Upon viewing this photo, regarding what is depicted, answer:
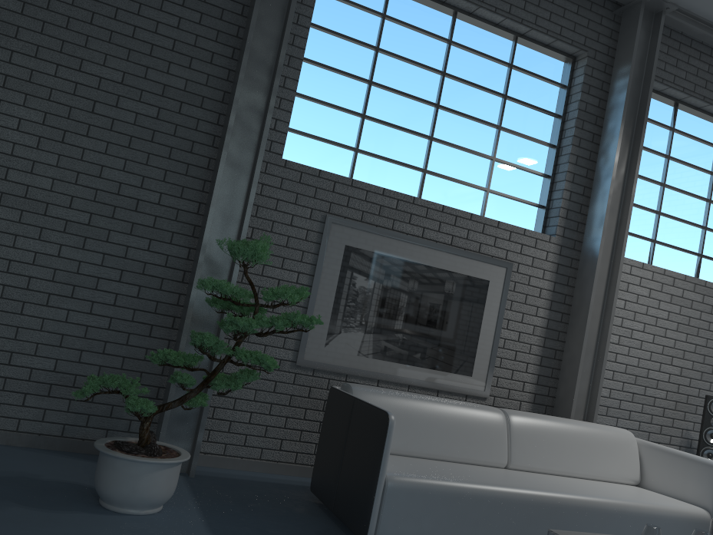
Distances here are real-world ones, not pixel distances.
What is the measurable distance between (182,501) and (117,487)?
0.47 metres

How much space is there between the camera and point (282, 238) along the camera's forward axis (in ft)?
14.5

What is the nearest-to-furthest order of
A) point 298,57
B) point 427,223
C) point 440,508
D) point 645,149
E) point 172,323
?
point 440,508 → point 172,323 → point 298,57 → point 427,223 → point 645,149

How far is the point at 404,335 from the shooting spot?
470cm

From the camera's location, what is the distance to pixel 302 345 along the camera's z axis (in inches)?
175

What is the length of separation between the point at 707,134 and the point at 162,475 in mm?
5413

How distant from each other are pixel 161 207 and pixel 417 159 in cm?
188

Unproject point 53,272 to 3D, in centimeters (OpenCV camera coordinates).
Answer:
(-173, 3, 393)

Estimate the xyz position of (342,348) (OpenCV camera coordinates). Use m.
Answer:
(-0.09, 0.54, 4.54)

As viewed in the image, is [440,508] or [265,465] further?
[265,465]

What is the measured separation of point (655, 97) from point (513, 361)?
2691 mm

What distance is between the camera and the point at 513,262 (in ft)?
16.6

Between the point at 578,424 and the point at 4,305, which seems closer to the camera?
the point at 4,305

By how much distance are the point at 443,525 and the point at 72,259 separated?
8.32 ft

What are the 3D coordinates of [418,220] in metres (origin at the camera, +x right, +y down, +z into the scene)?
(0.44, -0.33, 4.77)

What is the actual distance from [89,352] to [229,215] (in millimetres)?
1141

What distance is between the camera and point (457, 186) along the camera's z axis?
16.8 feet

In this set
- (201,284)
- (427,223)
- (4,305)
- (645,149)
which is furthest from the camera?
(645,149)

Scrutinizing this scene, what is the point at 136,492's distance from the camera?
3.03 metres

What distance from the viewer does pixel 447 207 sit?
486cm

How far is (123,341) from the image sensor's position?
4.06 m

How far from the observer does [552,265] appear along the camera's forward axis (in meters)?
5.18

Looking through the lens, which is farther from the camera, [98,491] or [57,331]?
[57,331]
